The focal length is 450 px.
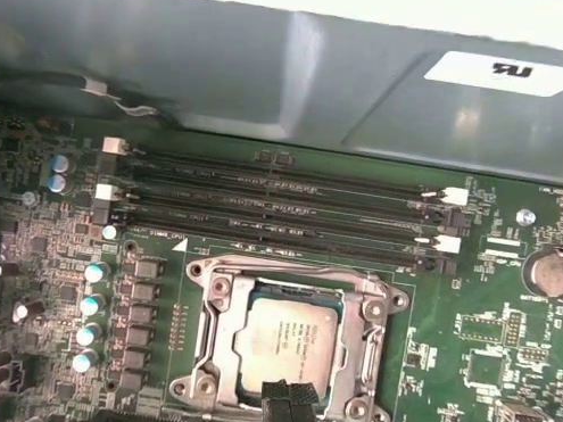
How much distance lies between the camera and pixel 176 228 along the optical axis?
210 mm

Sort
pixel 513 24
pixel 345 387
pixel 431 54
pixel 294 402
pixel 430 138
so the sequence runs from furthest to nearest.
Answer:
pixel 345 387, pixel 430 138, pixel 294 402, pixel 431 54, pixel 513 24

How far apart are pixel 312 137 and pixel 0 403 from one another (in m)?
0.188

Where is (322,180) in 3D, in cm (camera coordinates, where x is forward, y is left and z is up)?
(21.1, -1.9, 1.4)

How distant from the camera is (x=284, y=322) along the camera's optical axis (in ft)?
0.664

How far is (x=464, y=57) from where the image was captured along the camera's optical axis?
96 mm

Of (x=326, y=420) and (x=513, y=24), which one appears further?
(x=326, y=420)

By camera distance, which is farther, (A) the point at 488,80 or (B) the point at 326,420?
(B) the point at 326,420

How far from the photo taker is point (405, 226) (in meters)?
0.210

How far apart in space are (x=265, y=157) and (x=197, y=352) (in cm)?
9.6

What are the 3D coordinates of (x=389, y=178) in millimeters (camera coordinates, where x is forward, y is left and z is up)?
(213, -50, 15)

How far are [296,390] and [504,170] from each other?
0.137m

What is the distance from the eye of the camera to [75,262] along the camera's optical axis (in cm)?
20.9

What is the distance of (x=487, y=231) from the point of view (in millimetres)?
215

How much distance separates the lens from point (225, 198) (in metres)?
0.211

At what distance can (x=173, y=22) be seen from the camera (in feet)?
0.349

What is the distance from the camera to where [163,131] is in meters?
0.211

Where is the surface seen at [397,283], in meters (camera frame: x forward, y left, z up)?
(0.213, -0.055, -0.034)

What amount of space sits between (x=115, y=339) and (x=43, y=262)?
0.166 feet

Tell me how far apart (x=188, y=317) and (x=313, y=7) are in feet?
0.571

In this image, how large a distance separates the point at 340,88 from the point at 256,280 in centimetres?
10.6

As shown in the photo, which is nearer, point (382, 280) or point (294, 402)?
point (294, 402)

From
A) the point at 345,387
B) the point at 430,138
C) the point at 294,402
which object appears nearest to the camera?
the point at 294,402
